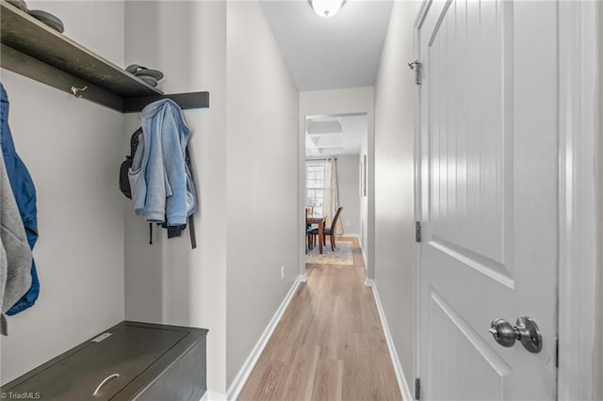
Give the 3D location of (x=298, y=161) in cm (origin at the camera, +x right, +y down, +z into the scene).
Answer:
(-5, -54, 355)

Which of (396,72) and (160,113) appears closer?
(160,113)

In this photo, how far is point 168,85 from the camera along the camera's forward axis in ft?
4.94

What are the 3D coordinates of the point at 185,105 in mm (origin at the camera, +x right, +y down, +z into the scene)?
(-661, -538, 1460)

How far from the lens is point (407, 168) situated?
1483 millimetres

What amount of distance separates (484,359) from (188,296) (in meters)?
1.39

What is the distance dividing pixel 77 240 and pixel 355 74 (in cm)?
308

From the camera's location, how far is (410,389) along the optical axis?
140 cm

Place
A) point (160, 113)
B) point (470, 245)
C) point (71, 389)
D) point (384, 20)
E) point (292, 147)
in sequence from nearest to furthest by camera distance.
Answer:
1. point (470, 245)
2. point (71, 389)
3. point (160, 113)
4. point (384, 20)
5. point (292, 147)

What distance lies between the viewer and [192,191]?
4.62 feet

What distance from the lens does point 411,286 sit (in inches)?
55.3

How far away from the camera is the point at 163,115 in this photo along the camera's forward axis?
134 centimetres

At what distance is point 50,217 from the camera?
1.21 m

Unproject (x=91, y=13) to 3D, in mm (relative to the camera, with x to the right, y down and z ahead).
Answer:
(-1144, -1021, 1402)

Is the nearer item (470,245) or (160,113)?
(470,245)

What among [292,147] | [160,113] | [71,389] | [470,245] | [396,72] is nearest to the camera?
[470,245]

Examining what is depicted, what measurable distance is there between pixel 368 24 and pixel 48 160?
2.45 meters

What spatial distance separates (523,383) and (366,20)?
99.7 inches

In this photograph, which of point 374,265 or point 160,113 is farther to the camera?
point 374,265

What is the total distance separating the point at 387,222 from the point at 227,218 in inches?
53.6

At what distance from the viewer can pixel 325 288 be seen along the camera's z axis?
3316 mm

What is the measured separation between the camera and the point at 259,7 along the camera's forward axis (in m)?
2.02

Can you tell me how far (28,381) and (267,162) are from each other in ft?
5.85
